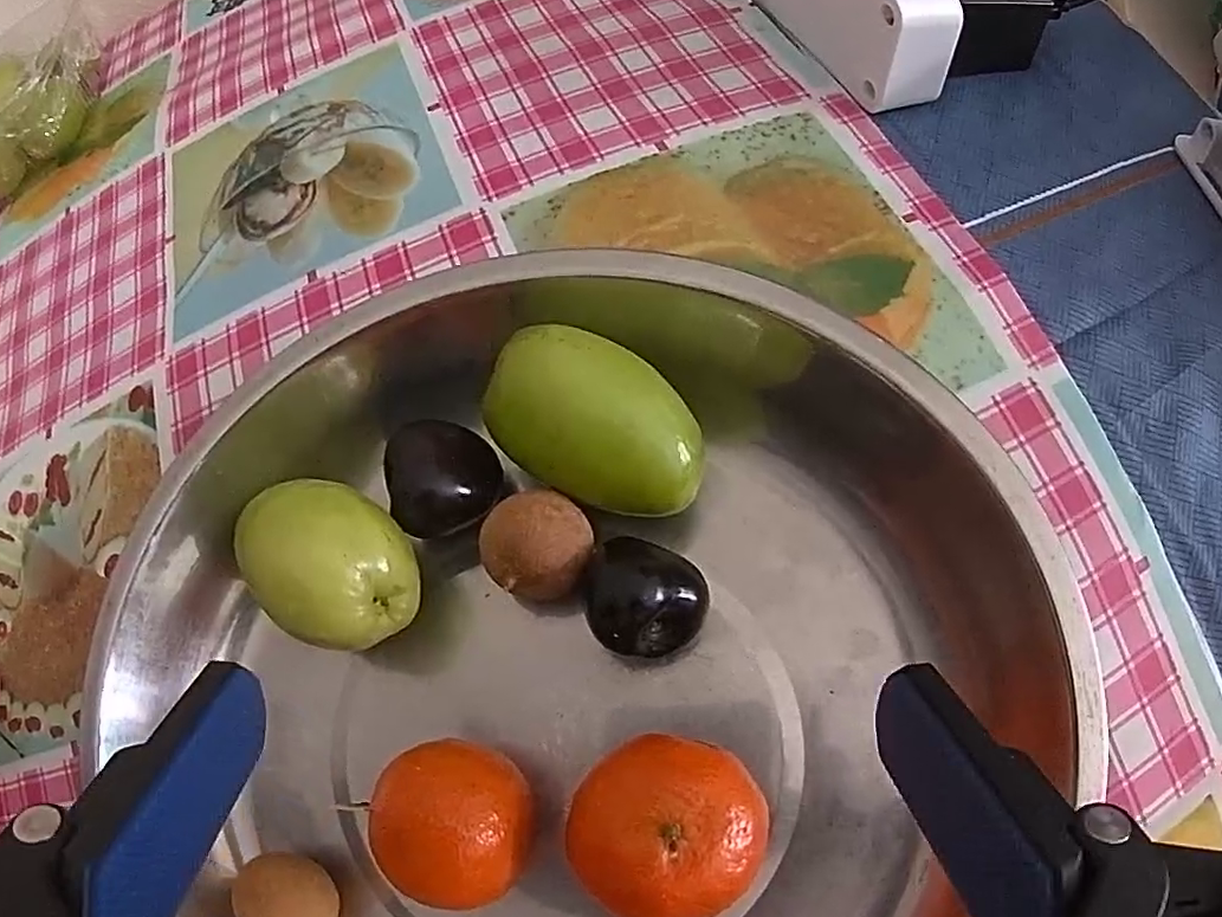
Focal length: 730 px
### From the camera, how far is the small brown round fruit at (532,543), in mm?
154

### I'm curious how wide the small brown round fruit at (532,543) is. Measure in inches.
0.9

